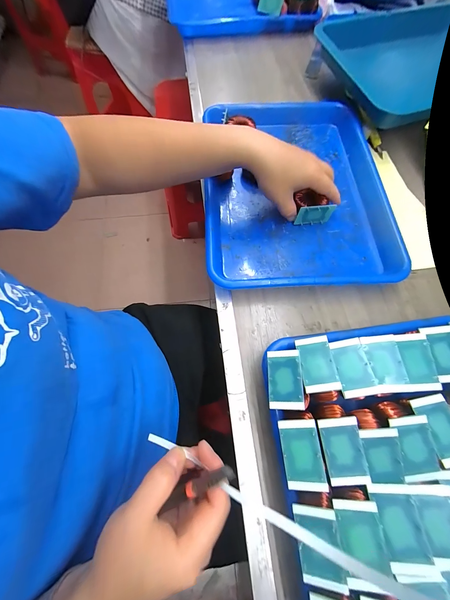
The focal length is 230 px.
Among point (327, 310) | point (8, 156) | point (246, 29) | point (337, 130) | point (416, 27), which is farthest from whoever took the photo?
point (246, 29)

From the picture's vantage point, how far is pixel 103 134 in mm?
248

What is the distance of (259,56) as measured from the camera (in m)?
0.506

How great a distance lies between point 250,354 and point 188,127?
0.256 meters

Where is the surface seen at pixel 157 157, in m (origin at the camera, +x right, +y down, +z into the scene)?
(-0.075, -0.160, 0.263)

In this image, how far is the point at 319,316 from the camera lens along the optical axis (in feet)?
0.945

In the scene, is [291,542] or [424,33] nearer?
[291,542]

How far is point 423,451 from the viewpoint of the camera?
7.40 inches

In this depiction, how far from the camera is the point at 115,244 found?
1175 millimetres

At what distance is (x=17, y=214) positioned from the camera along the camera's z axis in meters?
0.198

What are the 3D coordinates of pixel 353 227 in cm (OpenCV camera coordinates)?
(18.2, -10.3, 33.2)

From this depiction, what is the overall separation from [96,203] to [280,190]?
4.163ft

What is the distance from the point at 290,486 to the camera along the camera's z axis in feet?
0.612

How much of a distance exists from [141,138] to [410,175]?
1.316 feet

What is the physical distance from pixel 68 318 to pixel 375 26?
69.9 centimetres

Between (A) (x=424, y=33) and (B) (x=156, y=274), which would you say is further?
(B) (x=156, y=274)

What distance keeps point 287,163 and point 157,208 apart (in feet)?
3.750

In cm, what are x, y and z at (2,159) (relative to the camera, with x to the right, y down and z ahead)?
(-16.2, -10.2, 17.0)

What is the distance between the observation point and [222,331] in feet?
0.911

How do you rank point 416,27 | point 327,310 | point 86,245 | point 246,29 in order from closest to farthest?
point 327,310, point 416,27, point 246,29, point 86,245

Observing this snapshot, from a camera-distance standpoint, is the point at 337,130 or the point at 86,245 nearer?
the point at 337,130

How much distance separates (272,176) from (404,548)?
343mm

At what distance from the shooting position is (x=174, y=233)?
120.1 centimetres
